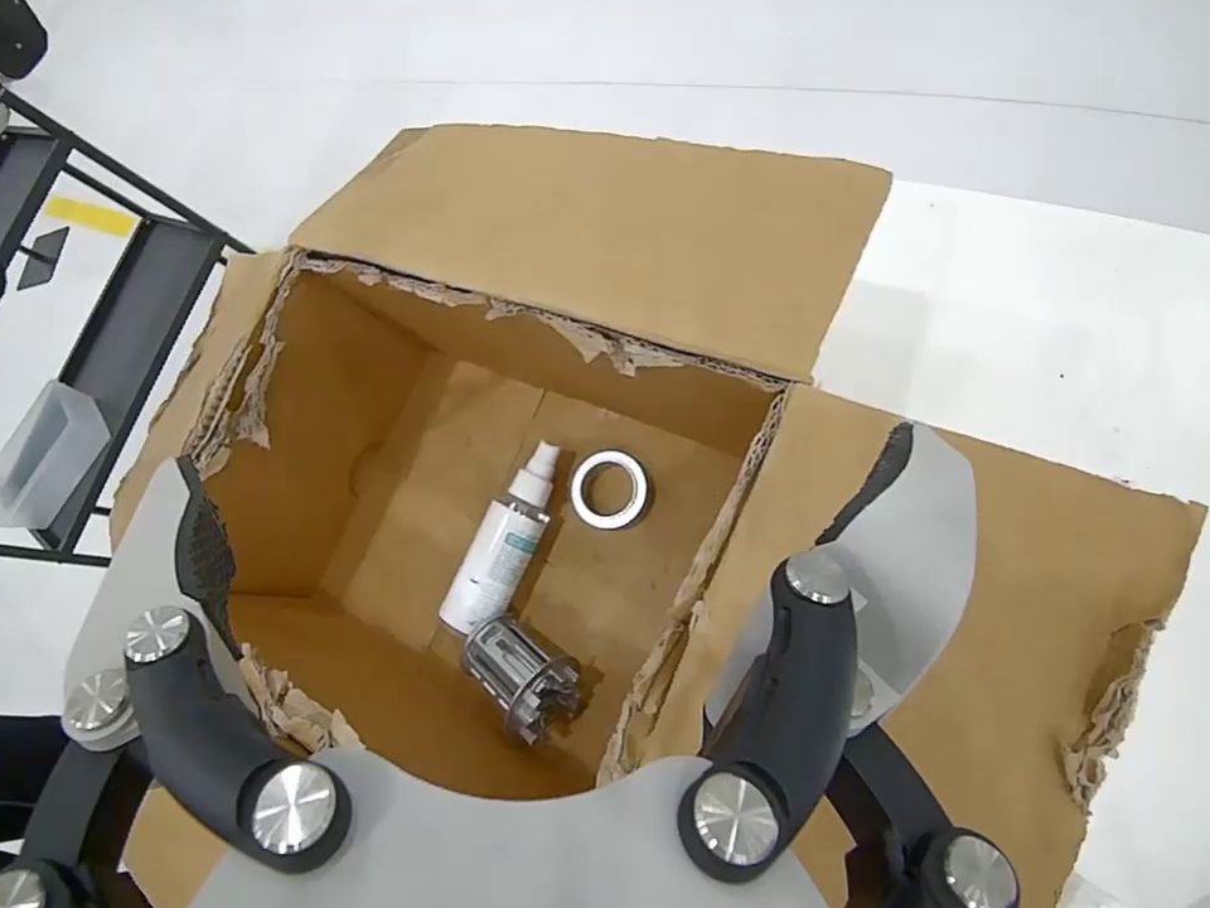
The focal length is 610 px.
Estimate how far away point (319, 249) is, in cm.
34.8
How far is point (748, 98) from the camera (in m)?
1.227
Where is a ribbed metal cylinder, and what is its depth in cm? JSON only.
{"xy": [524, 677], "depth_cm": 34.6}
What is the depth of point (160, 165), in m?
2.157
